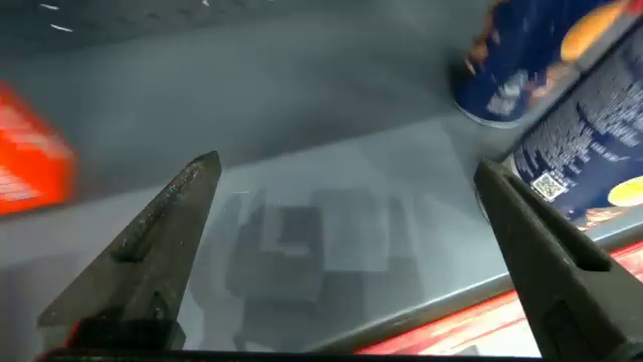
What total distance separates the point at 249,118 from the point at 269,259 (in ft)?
0.356

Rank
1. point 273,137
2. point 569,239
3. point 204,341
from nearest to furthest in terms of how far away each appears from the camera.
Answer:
point 569,239, point 204,341, point 273,137

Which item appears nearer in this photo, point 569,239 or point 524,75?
point 569,239

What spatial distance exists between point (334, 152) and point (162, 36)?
18.9 cm

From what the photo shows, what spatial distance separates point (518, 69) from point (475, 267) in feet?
0.424

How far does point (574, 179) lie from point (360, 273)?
4.58 inches

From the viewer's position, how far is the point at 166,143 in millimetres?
229

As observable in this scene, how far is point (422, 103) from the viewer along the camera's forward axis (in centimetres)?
26.0

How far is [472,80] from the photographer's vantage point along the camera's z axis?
23.9 cm

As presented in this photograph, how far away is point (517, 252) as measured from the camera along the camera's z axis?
0.098 meters

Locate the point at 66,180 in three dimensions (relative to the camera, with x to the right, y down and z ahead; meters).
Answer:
(-0.164, -0.003, 0.209)

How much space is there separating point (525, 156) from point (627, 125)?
0.165 ft

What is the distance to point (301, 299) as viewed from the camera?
18.4cm

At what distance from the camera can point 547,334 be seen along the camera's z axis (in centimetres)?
8.5

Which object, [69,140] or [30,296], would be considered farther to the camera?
[69,140]

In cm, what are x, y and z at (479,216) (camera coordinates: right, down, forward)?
(10.4, 2.1, 21.5)

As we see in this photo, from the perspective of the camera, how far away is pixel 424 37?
0.983 ft

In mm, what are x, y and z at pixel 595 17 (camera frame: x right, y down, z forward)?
(148, -91, 176)

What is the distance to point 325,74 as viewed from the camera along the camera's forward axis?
0.884 ft

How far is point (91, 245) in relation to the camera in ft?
0.628

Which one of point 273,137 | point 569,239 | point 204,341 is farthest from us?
point 273,137

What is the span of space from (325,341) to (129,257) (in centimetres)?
12.4

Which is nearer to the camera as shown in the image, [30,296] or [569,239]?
[569,239]
